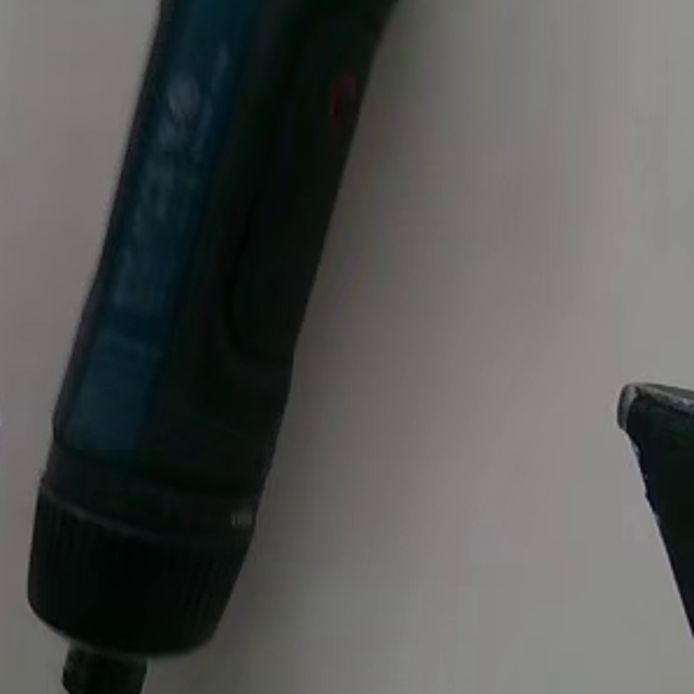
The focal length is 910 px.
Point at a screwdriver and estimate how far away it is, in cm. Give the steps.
Position in the image: (215, 259)
Edge pixels: (83, 318), (290, 373)
Apparent size = sqrt((290 - 83)**2 + (373 - 318)**2) = 214 px
Real size ~ 3.3 cm
Distance from the camera = focal length * real size / apparent size = 910 * 3.3 / 214 = 14.0 cm
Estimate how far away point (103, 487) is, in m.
0.140
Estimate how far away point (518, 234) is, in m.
0.155
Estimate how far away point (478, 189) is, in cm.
15.5
